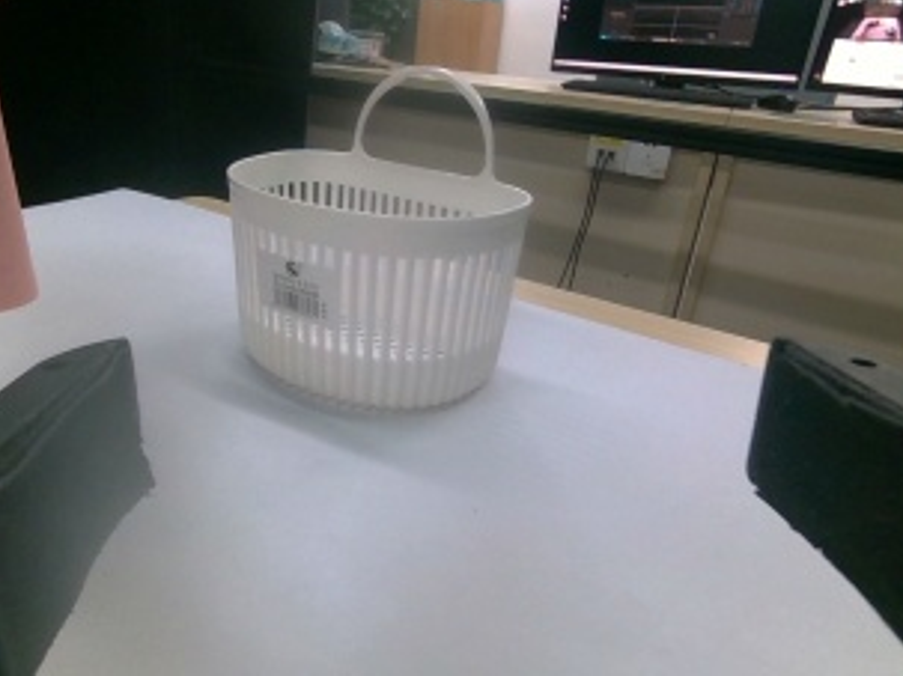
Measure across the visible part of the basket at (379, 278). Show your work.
True size ≈ 14.2 cm
Edge pixels: (236, 252), (524, 229)
Apparent size = √((524 - 236)² + (252 - 229)²) = 289 px
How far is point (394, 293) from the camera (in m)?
0.29
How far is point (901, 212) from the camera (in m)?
1.23
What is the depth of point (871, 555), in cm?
7.2
